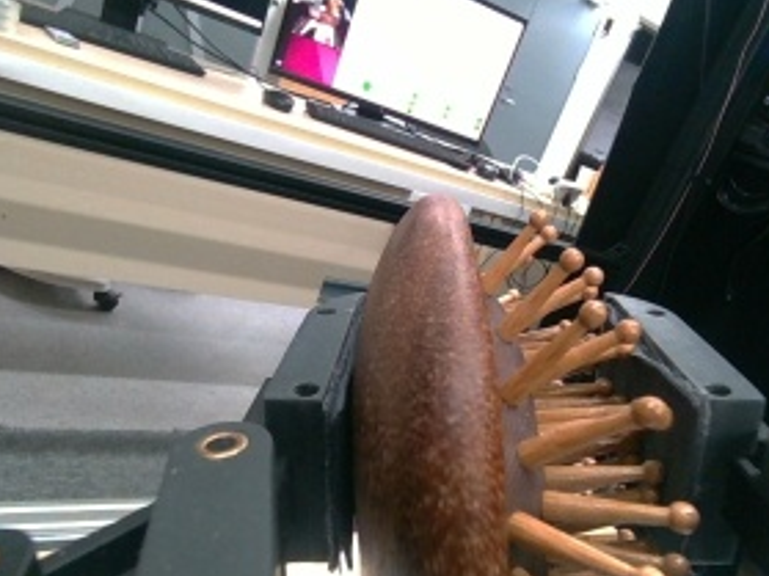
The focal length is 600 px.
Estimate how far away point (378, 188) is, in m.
1.336
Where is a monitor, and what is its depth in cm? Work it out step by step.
Pixel: (401, 45)
Edge pixels: (287, 11), (503, 77)
Size in pixels = sqrt((503 - 287)^2 + (77 - 11)^2) = 226 px
Physical size: about 59.9 cm
Distance from the camera = focal length * physical size / size in pixels = 600 * 59.9 / 226 = 159.0 cm
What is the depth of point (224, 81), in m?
1.394
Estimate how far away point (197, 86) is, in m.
1.214
